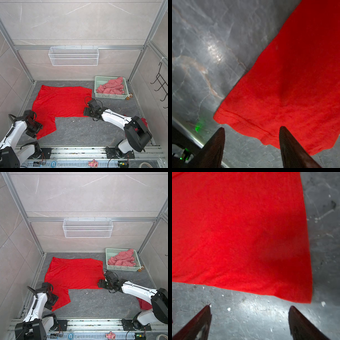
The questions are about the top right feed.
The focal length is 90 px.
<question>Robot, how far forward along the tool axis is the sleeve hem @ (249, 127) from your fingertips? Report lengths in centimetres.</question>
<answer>3.0</answer>
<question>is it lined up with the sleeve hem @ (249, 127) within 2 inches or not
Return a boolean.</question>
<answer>True</answer>
